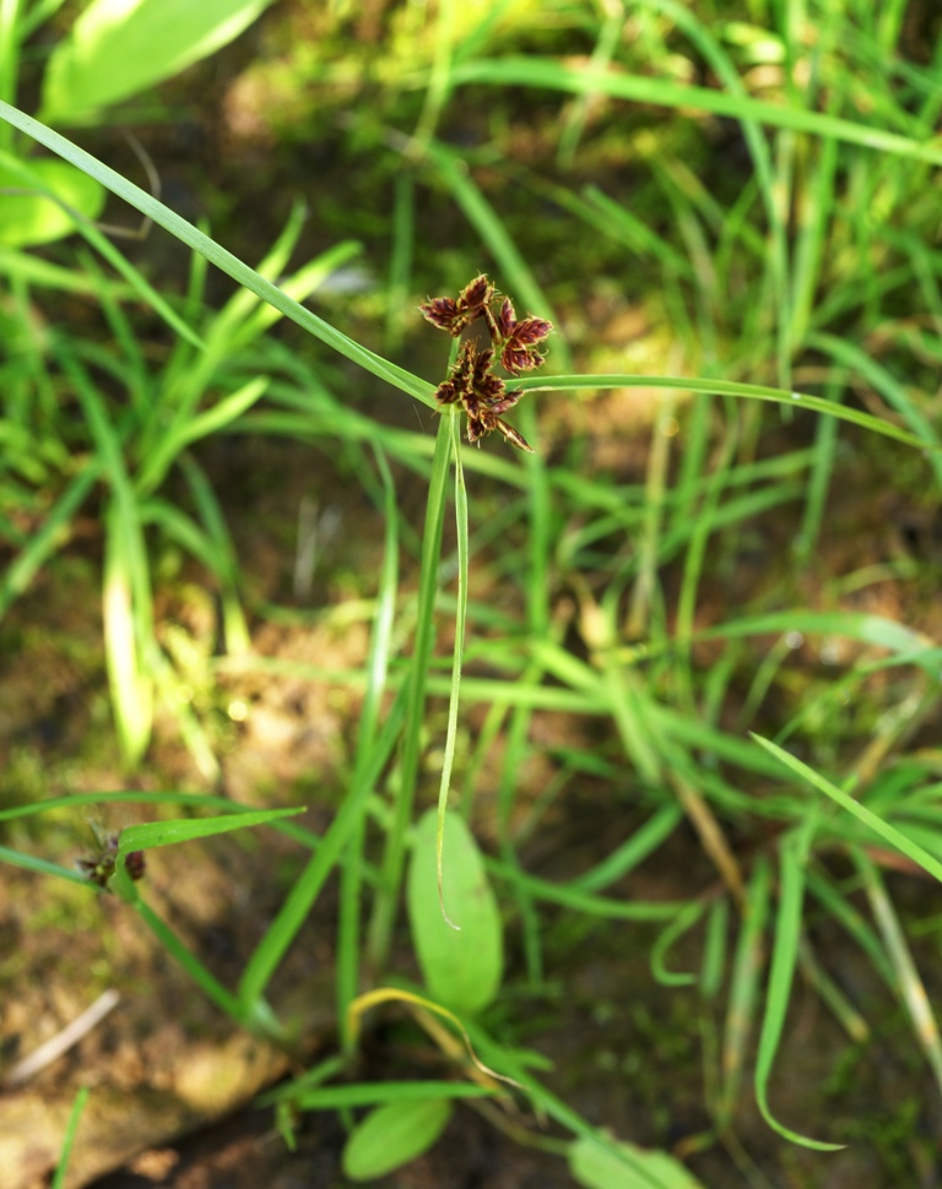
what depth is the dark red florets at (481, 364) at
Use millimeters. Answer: about 157 millimeters
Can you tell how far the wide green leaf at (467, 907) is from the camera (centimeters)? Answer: about 22.4 centimeters
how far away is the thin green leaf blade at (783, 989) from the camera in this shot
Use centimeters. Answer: about 21.4 centimeters
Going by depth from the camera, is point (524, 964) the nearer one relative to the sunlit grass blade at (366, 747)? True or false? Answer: false
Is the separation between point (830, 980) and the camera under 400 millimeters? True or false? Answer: true
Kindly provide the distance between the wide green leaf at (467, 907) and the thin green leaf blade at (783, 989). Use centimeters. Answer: about 4.7 centimeters
